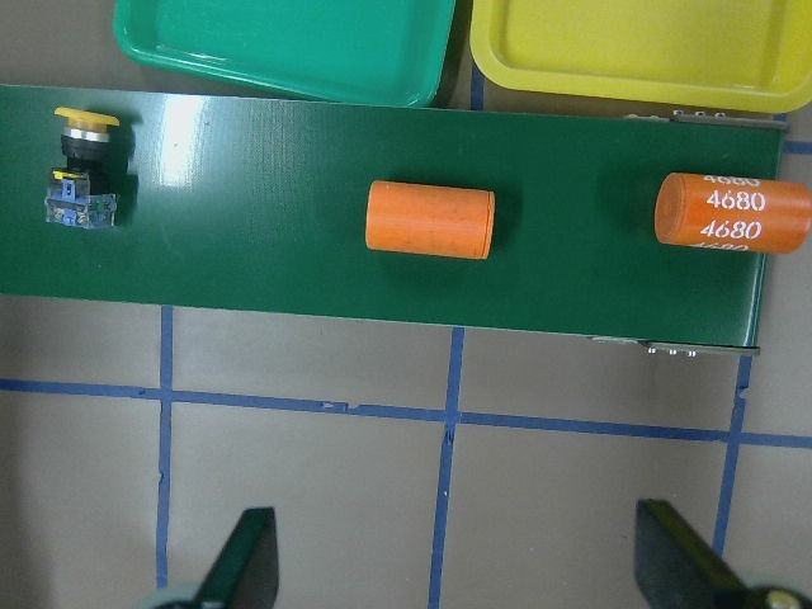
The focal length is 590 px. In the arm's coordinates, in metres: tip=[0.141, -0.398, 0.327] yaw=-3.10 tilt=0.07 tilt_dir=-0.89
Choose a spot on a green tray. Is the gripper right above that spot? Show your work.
Green tray: at (244, 206)
Spot straight below the gripper: (440, 350)
Offset right in the picture ≈ -0.136 m
Offset up in the picture ≈ 0.116 m
Picture right, in the arm's axes = (cos(yaw), sin(yaw)) = (cos(-3.10), sin(-3.10)) = (-0.999, -0.042)
Picture up, in the arm's axes = (-sin(yaw), cos(yaw)) = (0.042, -0.999)
Move = offset right × picture right + offset up × picture up = -0.136 × (-0.999, -0.042) + 0.116 × (0.042, -0.999) = (0.141, -0.110) m
New position = tip + move = (0.141, -0.398) + (0.141, -0.110) = (0.282, -0.508) m
Distance to move = √(0.141² + (-0.110)²) = 0.179 m
Lined up (within 0.02 m)? 0.179 ≥ 0.02, so no
